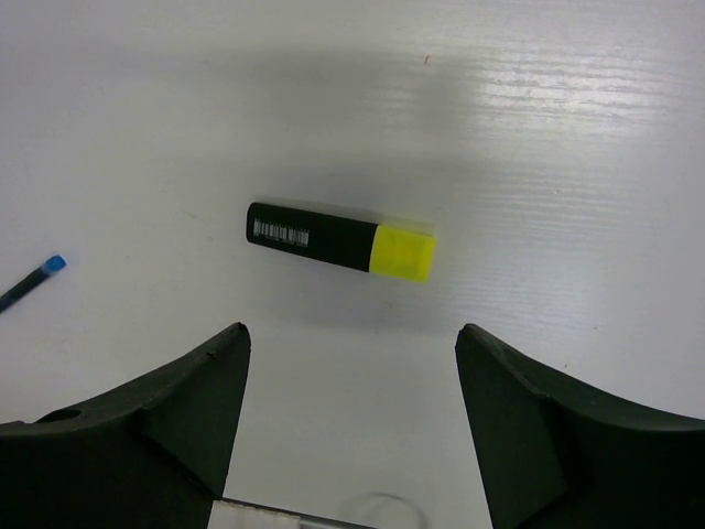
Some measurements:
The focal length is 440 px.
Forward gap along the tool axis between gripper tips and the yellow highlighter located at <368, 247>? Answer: 0.078 m or so.
